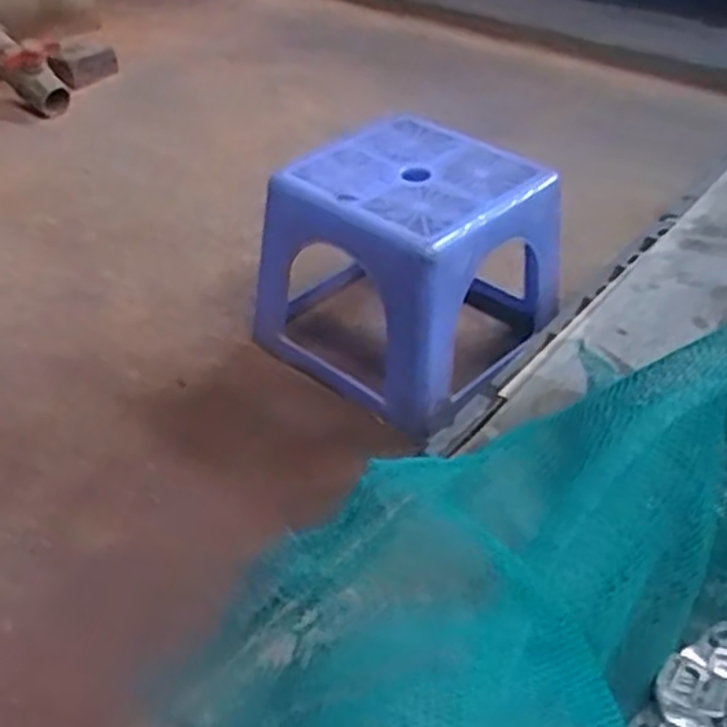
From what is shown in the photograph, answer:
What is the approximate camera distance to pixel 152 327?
1009mm

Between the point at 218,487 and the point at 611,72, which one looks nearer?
the point at 218,487

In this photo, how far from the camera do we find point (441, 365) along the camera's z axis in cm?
85.0

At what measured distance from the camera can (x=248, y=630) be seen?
0.372 m

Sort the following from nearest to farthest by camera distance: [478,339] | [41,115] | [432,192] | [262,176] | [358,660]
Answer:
[358,660]
[432,192]
[478,339]
[262,176]
[41,115]

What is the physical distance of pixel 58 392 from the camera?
927mm

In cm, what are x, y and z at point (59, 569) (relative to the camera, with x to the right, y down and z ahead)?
(-26.1, 17.7, 75.2)

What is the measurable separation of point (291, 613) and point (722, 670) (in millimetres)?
272

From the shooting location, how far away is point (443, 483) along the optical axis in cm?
39.2

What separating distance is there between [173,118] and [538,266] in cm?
79.9

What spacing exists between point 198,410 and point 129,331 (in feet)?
0.536

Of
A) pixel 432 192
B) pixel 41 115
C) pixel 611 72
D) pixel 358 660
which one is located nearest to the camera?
pixel 358 660

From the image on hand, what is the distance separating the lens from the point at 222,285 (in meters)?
1.068

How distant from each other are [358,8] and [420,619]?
1.782m

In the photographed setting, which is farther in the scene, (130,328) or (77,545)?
(130,328)

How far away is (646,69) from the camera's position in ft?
5.340

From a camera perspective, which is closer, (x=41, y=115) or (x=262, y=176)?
(x=262, y=176)

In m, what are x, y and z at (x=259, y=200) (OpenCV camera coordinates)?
(-0.140, -0.220, 1.189)

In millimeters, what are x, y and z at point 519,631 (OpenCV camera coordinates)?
(61, 106, 349)

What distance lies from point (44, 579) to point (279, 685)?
446 millimetres

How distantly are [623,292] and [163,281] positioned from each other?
0.553 meters

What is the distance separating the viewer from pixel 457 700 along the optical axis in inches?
12.90

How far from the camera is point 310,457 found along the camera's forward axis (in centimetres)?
84.9
